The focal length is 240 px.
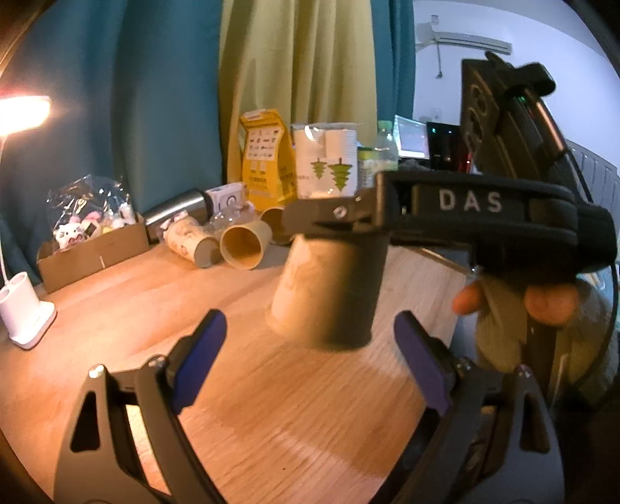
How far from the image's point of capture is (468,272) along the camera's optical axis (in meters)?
0.345

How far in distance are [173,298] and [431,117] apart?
2361 millimetres

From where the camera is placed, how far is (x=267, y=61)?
1.707 feet

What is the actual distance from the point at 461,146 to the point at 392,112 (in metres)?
0.928

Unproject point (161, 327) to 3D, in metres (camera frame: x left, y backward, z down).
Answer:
(0.178, -0.237, 0.090)

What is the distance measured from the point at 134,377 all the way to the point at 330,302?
0.100m

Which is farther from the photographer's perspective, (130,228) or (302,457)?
(130,228)

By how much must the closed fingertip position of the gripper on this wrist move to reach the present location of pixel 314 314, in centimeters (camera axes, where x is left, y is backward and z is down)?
(-0.3, 0.7, -0.2)

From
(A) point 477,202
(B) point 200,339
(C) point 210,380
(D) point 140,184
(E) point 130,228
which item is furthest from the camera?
(D) point 140,184

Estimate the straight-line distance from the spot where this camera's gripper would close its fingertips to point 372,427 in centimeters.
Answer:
11.7

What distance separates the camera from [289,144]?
536mm

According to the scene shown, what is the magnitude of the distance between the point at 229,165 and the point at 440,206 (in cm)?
62.9

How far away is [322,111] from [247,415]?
2.885 feet

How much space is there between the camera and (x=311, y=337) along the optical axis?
125 mm

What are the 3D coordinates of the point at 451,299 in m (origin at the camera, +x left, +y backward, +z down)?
(-0.203, -0.291, 0.067)

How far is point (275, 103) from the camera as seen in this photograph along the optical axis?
628 millimetres

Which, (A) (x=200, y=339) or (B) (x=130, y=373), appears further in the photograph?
(A) (x=200, y=339)

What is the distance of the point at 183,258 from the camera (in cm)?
39.5

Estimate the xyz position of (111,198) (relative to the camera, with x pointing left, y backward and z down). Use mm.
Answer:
(428, -372, -117)

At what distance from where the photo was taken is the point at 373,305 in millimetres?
136

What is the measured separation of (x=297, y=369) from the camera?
20.4cm

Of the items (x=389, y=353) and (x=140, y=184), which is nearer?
(x=389, y=353)

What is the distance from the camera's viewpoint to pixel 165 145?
42.9 cm

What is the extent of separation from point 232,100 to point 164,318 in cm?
53.8

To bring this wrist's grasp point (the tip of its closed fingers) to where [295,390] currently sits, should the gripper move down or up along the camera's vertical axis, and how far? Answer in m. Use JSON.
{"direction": "down", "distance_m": 0.086}

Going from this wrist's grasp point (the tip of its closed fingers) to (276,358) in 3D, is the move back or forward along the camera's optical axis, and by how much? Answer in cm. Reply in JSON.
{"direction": "forward", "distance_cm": 8.5}

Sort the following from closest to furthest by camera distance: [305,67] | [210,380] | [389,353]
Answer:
1. [210,380]
2. [389,353]
3. [305,67]
